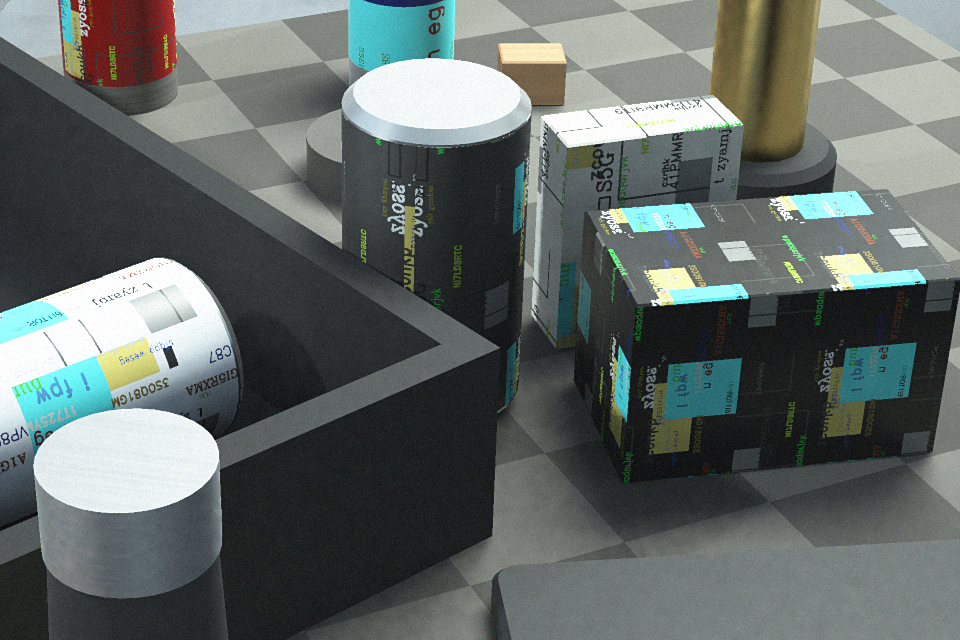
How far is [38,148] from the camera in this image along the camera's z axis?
85.2 centimetres

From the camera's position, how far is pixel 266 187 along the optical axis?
36.57 inches

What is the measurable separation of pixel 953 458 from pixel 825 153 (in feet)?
0.595

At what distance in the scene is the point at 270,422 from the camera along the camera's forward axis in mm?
635

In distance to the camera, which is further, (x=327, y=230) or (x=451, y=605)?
(x=327, y=230)

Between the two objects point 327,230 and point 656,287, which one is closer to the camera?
point 656,287

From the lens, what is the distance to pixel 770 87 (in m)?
0.869

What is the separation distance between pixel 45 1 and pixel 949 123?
50.38 inches

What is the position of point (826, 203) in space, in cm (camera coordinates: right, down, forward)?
(12.7, -4.3, 77.2)

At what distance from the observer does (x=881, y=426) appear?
75.3 centimetres

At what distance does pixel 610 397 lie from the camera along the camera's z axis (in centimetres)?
74.7

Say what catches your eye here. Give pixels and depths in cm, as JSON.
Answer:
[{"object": "can", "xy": [443, 192], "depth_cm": 71.2}, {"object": "block", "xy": [535, 70], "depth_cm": 99.9}]

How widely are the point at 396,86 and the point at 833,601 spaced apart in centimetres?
23.1

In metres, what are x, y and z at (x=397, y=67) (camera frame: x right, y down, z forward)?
(-0.029, -0.090, 0.747)

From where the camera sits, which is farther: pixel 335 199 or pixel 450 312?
pixel 335 199

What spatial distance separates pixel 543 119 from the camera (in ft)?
2.602

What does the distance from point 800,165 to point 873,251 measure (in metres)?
0.149

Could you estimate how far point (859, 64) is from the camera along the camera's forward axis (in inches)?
41.89
